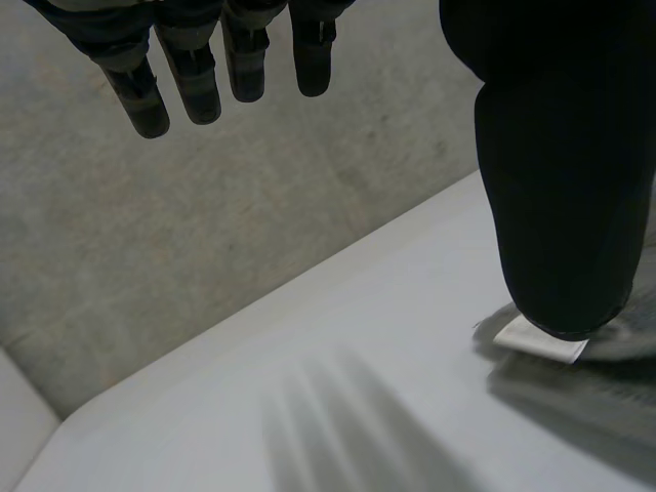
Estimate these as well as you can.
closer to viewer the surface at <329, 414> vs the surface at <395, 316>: the surface at <329, 414>
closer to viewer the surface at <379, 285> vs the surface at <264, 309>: the surface at <379, 285>
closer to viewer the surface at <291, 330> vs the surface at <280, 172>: the surface at <291, 330>
